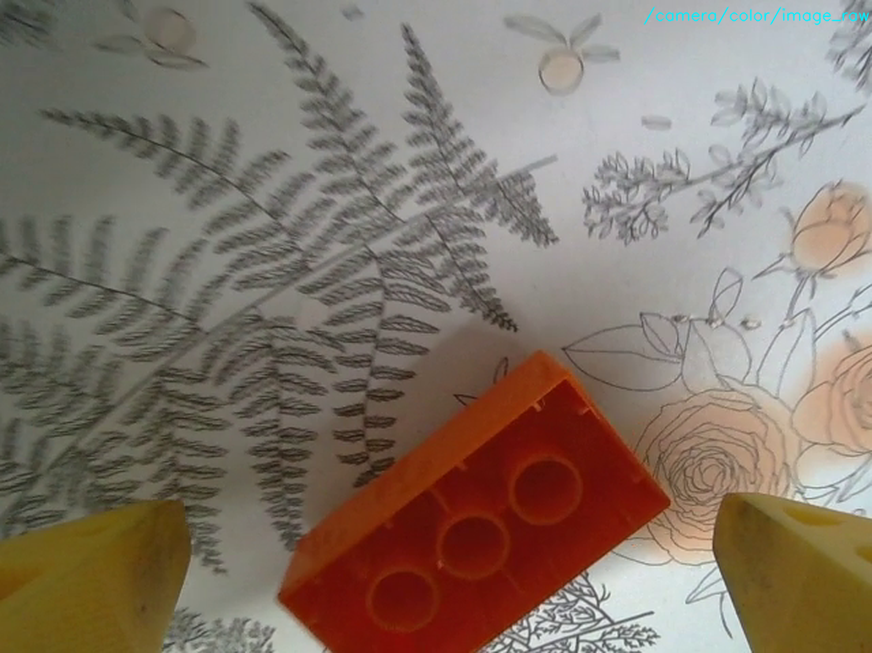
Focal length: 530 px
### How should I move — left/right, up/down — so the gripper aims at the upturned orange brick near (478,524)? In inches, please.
right 0.2 in, down 0.0 in

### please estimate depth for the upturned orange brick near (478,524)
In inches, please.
3.7 in

